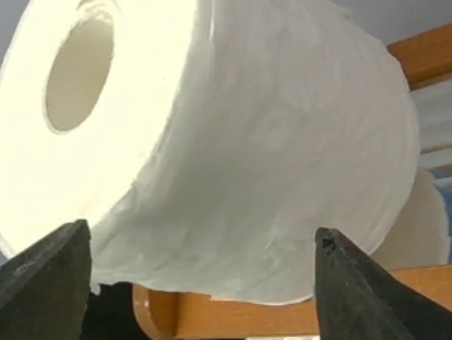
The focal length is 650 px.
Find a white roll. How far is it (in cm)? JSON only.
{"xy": [200, 121], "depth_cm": 15.6}
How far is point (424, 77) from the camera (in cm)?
22.7
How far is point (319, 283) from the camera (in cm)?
13.8
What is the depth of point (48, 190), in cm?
18.4
